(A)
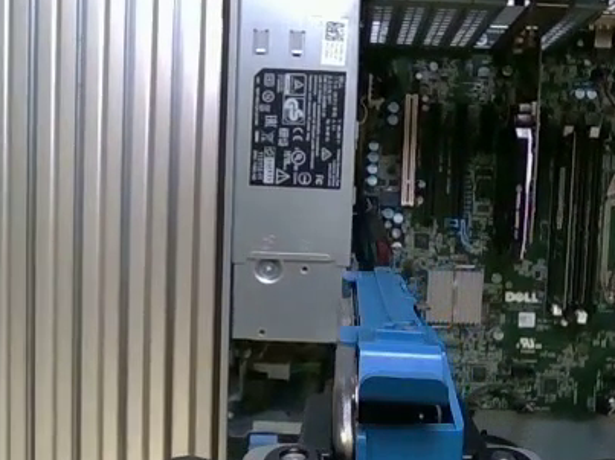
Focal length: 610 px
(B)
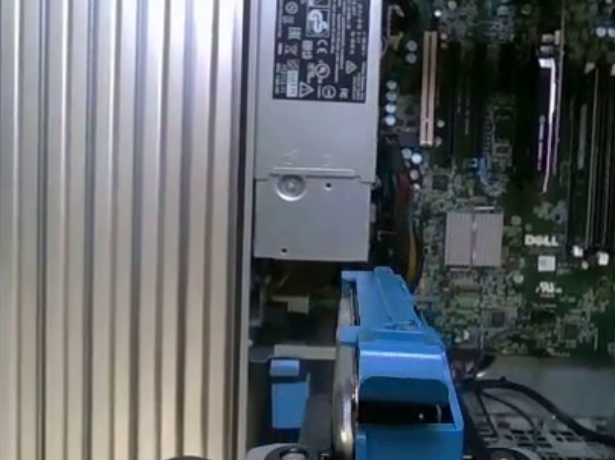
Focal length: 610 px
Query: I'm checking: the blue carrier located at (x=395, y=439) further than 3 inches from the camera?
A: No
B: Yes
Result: B
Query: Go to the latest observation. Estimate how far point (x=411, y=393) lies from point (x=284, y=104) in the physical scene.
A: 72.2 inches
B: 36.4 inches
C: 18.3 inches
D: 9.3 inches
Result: D
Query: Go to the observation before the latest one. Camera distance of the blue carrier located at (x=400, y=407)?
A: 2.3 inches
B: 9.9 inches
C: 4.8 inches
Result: C
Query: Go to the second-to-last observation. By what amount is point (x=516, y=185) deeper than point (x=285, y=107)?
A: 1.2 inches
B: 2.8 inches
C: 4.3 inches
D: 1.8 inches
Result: B
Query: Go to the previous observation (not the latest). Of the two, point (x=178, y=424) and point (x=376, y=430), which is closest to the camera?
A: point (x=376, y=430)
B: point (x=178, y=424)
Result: A
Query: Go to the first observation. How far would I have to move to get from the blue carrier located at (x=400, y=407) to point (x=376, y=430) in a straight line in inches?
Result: 0.3 inches.
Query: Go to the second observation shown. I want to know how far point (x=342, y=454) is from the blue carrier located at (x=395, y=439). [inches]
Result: 0.5 inches.
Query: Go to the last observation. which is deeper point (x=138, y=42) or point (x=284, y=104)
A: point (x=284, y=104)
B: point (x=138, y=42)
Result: B
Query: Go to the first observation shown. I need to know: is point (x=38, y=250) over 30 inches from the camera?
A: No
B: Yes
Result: A
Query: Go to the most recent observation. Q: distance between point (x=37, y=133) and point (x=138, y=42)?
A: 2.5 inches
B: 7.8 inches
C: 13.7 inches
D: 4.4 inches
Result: D
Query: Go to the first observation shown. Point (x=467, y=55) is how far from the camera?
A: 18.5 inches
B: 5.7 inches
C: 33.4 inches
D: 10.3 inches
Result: A
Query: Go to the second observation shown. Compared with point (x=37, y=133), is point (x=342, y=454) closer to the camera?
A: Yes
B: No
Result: A
